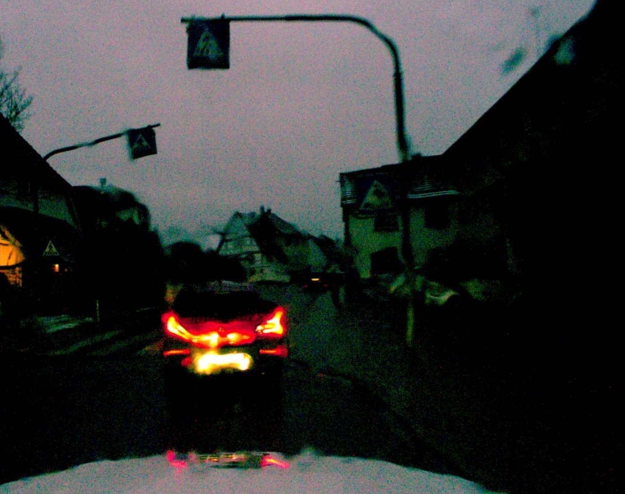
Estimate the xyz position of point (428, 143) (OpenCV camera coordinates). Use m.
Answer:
(2.01, -1.80, 9.30)

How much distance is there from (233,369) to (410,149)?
5281mm

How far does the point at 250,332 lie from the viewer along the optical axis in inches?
248

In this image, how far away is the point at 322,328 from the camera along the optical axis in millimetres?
13203

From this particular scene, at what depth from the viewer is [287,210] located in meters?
9.12

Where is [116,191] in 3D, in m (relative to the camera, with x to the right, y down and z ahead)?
(-22.03, -6.28, 52.86)

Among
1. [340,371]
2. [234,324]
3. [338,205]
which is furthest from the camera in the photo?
[338,205]

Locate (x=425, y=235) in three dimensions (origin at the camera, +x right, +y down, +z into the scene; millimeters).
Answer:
(7223, -702, 33998)

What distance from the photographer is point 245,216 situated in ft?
248

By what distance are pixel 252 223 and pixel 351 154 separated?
67.8 metres

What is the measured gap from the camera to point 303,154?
930 centimetres

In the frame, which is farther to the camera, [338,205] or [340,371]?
[338,205]

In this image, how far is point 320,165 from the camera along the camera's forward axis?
30.5ft

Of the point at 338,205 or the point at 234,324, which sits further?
the point at 338,205

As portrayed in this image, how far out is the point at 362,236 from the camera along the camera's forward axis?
34.8 meters

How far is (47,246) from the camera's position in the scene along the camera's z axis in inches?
638

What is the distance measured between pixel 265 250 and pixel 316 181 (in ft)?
207

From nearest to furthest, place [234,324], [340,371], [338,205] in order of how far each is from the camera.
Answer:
1. [234,324]
2. [340,371]
3. [338,205]

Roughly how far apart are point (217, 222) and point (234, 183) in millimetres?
562

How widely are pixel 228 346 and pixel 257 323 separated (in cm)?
48

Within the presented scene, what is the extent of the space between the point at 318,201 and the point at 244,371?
411 cm

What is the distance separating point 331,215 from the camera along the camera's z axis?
9335 millimetres
